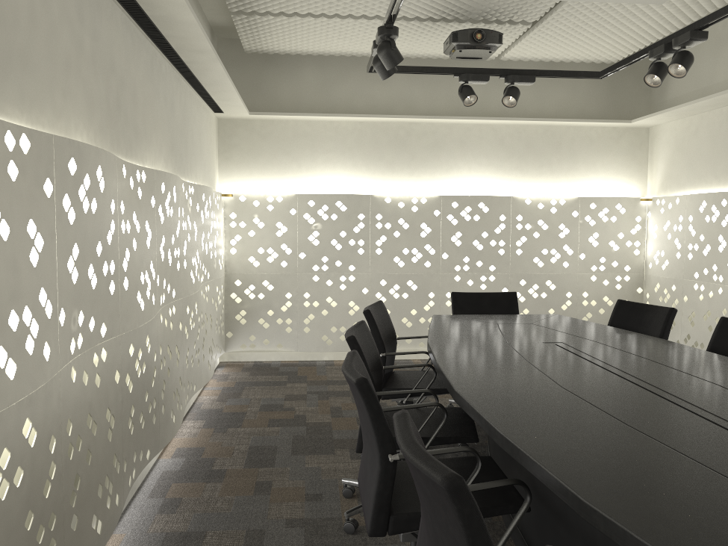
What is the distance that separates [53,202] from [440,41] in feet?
11.9

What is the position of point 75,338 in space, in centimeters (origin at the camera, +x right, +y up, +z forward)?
(-88, -20, 202)

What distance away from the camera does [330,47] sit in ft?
16.4

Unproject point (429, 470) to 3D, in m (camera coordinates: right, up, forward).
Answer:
(0.12, -0.35, 1.16)

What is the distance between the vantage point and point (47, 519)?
1.77 metres

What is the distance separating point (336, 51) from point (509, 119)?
1.50 meters

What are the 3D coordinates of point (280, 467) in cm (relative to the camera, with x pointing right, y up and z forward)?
(-40, -93, 319)

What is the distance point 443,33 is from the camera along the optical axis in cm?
462

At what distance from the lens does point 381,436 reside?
181 cm

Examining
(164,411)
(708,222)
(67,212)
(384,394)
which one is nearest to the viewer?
(67,212)

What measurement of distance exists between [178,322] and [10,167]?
1.94 metres

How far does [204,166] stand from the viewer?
15.7 feet

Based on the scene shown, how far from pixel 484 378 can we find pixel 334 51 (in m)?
3.58

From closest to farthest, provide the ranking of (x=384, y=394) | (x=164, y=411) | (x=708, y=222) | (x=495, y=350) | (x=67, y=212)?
(x=67, y=212)
(x=384, y=394)
(x=495, y=350)
(x=164, y=411)
(x=708, y=222)

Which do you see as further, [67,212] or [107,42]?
[107,42]

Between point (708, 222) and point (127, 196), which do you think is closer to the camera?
point (127, 196)

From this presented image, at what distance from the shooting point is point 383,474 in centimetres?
182

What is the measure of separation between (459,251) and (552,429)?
3939 mm

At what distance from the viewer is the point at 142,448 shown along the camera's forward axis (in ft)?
9.27

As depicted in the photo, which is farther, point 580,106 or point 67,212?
point 580,106

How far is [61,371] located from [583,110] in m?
4.99

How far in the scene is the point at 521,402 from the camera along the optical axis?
1.93 meters

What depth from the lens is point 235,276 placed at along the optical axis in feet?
17.7
